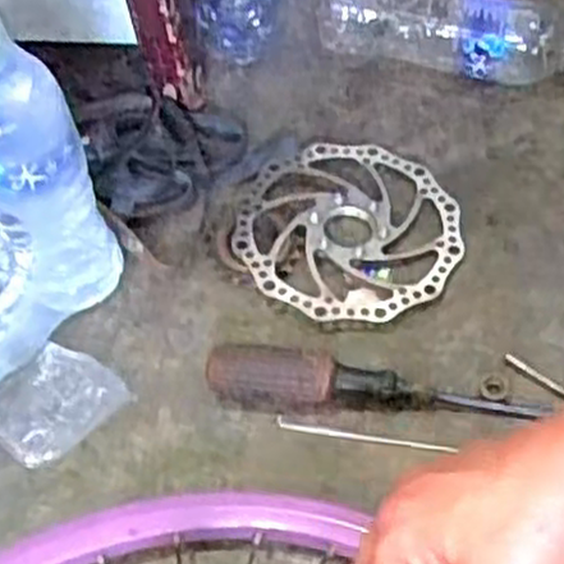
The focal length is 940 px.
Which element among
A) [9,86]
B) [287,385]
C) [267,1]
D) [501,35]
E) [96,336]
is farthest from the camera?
[267,1]

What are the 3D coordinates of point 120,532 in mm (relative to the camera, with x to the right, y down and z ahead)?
(-84, 132, 506)

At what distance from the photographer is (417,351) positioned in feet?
1.907

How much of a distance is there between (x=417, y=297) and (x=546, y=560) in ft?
0.856

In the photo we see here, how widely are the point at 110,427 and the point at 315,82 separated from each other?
1.057 ft

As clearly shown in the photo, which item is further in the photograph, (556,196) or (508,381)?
(556,196)

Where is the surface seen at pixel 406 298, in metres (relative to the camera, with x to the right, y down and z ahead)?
(0.079, 0.011, 0.592)

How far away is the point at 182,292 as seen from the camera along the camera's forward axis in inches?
24.64

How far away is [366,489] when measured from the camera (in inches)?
21.40

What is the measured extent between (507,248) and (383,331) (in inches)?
4.26

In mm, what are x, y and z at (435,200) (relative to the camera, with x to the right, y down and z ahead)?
(107, -57, 645)

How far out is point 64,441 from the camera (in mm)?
569

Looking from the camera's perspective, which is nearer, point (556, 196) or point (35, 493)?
point (35, 493)

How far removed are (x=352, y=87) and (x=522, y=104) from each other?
0.132 metres

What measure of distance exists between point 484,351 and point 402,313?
2.22 inches

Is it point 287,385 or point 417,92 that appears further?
point 417,92

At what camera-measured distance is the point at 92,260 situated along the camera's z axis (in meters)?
0.608

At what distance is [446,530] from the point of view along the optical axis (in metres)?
0.371

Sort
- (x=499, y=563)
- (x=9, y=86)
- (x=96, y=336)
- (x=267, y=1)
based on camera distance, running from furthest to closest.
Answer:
1. (x=267, y=1)
2. (x=96, y=336)
3. (x=9, y=86)
4. (x=499, y=563)

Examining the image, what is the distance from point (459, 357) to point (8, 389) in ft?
0.903

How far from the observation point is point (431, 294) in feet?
1.965

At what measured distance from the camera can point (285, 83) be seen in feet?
2.415

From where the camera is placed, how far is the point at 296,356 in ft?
1.837
